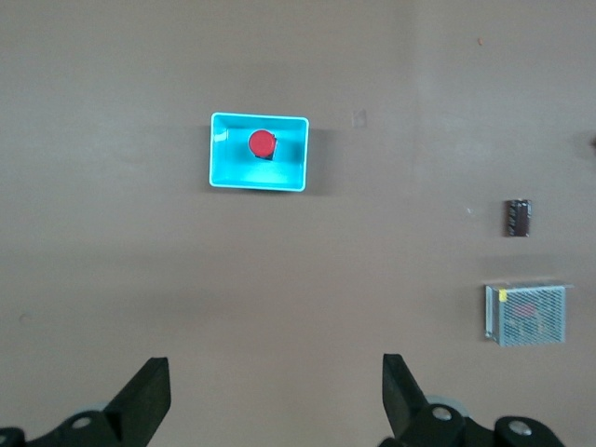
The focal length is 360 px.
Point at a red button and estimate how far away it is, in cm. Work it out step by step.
Pixel: (262, 143)
Endpoints: (249, 139), (274, 147)
Size in the image = sqrt((274 - 249)^2 + (147 - 139)^2) = 26 px
True size ≈ 3.8 cm
Depth = focal length * true size / size in the image = 360 * 3.8 / 26 = 52.6 cm
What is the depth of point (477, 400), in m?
0.650
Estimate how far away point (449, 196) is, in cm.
60.8
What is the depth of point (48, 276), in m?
0.627
